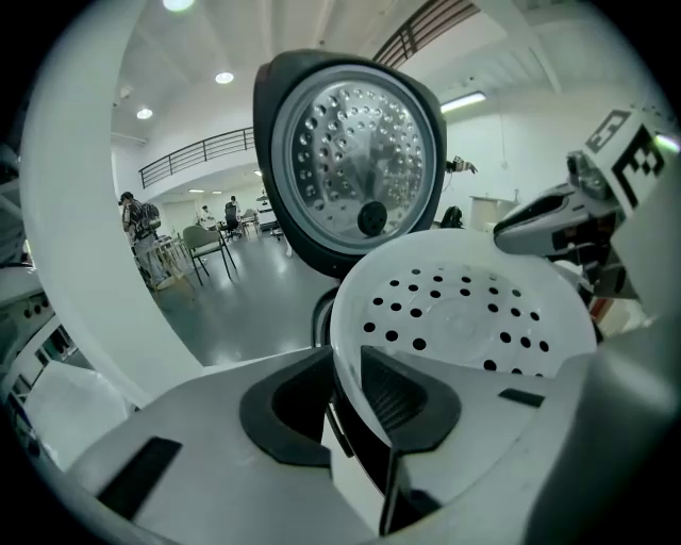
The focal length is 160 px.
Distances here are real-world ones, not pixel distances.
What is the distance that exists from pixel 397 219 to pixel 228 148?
6.251 m

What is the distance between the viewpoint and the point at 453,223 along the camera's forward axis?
2.690m

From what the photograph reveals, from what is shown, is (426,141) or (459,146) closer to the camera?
(426,141)

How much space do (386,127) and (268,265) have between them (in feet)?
7.617

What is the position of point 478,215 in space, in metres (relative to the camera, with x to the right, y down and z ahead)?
(2.124, -0.868, 2.026)

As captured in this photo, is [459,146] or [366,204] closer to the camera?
[366,204]

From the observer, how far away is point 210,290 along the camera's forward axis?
5.489 ft

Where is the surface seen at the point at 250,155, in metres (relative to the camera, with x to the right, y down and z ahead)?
(-2.929, -3.590, 3.965)

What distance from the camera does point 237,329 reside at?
3.762ft

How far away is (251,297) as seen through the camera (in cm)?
153.4

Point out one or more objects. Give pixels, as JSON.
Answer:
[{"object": "tray", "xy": [469, 309]}]

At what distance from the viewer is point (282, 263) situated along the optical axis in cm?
219.1

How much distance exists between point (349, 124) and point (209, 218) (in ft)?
18.179

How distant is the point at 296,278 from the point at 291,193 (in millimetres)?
1748

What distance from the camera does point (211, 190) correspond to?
3.847m

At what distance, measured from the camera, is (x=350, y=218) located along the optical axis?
0.192 metres

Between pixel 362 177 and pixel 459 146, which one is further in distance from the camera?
pixel 459 146

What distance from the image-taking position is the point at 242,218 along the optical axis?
13.987 feet
